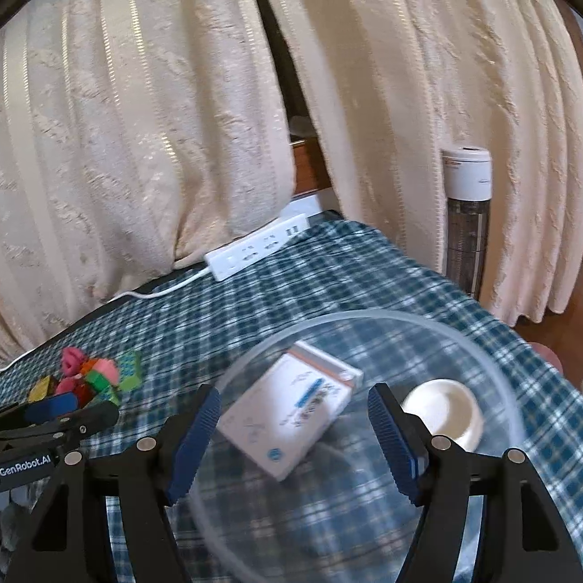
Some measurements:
To grasp the white power strip near column 225, row 262, what opening width is needed (cm)? Just the number.
4.5

How far is the white power strip near column 225, row 262 from me, looking through this camera (cm)? Just the number.
41.9

